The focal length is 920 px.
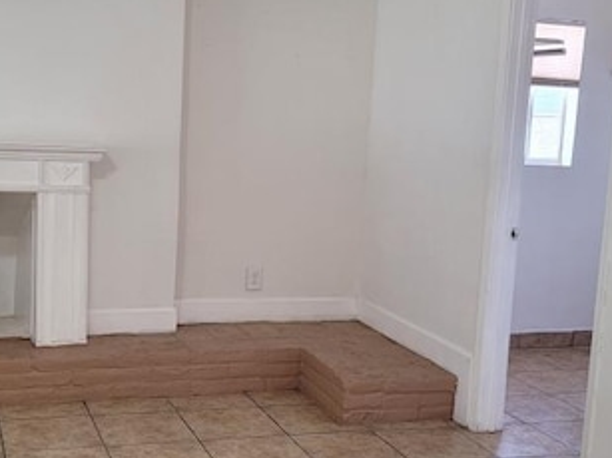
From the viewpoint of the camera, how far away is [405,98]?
16.4 feet

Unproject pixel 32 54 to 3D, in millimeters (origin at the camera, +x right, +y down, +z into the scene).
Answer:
(-1380, -881, 4566)

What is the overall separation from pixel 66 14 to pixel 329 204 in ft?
5.96

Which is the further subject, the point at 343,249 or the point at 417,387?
the point at 343,249

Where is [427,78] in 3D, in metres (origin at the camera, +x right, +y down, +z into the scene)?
(0.62, -0.77, 4.76)

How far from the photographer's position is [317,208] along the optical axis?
5.34 metres

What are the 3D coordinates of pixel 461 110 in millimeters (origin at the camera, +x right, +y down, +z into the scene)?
(740, -566, 4439)

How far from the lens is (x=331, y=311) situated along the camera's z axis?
5.43 metres

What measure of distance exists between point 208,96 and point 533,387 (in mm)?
2416

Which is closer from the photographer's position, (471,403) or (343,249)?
(471,403)

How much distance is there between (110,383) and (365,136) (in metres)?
2.08

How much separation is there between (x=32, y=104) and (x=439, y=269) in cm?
222

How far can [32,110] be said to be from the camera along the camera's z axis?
460 cm

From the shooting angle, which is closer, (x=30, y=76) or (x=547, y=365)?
(x=30, y=76)

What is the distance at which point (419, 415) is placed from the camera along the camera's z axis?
4385 mm

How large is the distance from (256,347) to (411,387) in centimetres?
84

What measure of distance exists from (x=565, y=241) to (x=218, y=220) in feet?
7.42

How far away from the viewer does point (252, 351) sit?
183 inches

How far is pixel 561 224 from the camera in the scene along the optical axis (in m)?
5.88

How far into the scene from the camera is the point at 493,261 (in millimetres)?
4179

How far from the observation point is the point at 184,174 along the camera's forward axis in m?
5.05
